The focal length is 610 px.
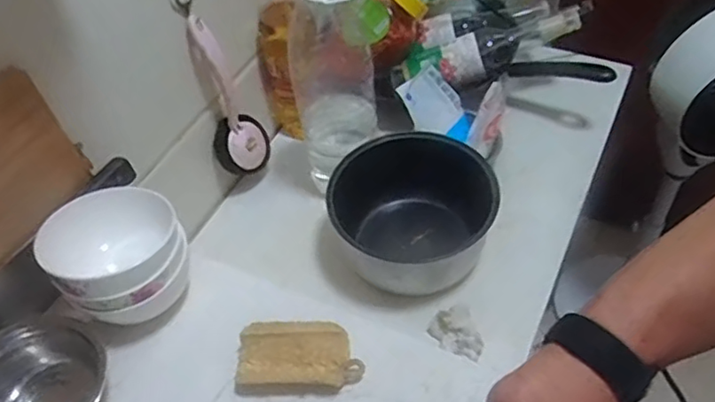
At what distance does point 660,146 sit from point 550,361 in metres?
0.96

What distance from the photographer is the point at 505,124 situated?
91.8 cm

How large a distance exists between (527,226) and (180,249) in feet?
1.53

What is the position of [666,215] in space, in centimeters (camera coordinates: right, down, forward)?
(66.9, 3.4, 129.6)

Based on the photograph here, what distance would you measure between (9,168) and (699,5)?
3.076 ft

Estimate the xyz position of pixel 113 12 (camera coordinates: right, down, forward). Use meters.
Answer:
(-0.244, -0.187, 0.639)

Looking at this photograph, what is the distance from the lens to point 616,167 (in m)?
1.27

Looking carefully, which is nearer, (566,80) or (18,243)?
(18,243)

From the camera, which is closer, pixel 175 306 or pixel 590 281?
pixel 175 306

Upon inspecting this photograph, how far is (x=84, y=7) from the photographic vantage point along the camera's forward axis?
612 millimetres

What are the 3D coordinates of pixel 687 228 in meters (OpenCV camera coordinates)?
(0.193, 0.017, 0.348)

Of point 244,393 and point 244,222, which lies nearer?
point 244,393

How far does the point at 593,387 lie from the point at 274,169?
0.67 meters

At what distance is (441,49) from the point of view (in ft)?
3.08

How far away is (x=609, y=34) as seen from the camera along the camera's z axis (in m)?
1.02

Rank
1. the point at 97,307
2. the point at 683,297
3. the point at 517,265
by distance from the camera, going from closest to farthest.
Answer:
the point at 683,297 → the point at 97,307 → the point at 517,265

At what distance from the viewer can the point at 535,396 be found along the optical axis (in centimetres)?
33.6

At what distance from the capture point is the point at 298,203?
900mm

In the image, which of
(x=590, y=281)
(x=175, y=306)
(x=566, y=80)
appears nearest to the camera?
(x=175, y=306)

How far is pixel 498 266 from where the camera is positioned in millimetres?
792

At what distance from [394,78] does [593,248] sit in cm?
91.4

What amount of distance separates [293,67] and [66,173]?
0.974 ft

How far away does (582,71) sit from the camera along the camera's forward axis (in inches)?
35.15
